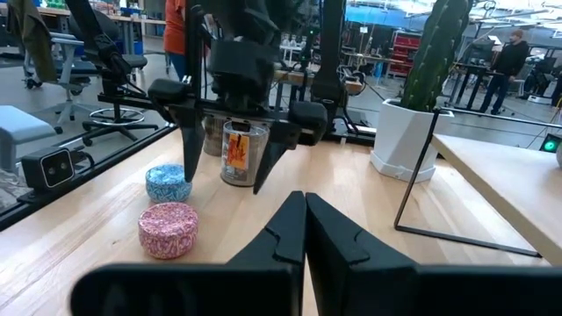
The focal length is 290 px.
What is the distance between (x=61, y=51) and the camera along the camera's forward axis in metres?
2.680

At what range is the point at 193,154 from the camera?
29.6 cm

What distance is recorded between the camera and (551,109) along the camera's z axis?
12.478 feet

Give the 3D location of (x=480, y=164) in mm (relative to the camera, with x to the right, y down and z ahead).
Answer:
(184, 7, 258)

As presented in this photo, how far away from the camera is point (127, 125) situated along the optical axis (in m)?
2.857

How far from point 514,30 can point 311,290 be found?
4.912m

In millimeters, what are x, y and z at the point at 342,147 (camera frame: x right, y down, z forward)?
(155, -25, 712)

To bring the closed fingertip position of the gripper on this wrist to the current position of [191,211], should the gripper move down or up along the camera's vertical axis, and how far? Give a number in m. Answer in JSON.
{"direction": "down", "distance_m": 0.044}

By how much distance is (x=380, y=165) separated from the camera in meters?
0.591

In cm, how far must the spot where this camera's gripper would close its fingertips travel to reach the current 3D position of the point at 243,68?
18.8

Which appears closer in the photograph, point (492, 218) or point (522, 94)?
point (492, 218)

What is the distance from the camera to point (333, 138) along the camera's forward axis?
0.738 metres

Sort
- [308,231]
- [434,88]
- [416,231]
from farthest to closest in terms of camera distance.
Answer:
[434,88] > [416,231] > [308,231]

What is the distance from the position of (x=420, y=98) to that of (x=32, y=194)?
636mm

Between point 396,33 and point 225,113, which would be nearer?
point 225,113

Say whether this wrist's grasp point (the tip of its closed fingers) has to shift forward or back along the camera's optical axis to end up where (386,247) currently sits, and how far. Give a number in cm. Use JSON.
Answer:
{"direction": "back", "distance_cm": 4.3}

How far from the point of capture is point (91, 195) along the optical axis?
15.62 inches

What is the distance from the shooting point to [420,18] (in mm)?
3458

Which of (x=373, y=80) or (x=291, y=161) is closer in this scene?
(x=291, y=161)

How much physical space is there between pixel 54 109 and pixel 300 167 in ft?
10.933

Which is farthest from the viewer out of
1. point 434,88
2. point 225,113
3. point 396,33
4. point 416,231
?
point 396,33

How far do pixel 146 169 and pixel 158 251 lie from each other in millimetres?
229

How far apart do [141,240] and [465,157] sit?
1.104ft

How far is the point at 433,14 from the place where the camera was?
50.3 cm

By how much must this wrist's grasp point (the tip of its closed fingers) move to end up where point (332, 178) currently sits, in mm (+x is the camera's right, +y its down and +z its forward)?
(88, 22, 428)

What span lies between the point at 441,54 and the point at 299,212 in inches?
21.35

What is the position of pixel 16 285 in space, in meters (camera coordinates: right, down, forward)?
(-0.238, 0.116, 0.255)
